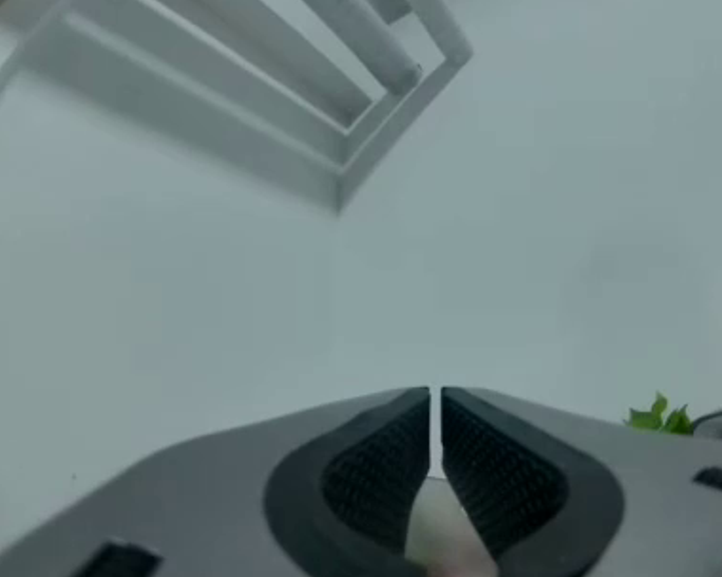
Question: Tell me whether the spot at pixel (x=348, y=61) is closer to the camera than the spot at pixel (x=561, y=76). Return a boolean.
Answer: False

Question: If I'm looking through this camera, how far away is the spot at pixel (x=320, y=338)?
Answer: 79.5 cm

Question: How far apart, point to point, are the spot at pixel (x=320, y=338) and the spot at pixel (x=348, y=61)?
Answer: 81.6 cm

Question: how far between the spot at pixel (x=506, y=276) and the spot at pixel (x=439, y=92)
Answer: 55.2 cm

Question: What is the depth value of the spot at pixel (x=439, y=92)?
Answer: 66.3 cm

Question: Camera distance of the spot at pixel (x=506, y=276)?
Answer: 51.4 cm

